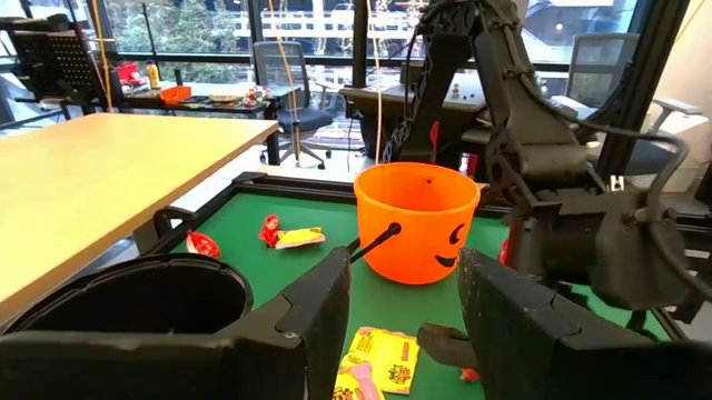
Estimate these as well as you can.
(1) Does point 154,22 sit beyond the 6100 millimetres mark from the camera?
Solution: No
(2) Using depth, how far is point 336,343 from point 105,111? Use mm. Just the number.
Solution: 2453
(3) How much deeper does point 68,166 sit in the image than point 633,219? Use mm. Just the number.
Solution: 622
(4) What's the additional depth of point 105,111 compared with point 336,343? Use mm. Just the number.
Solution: 1919
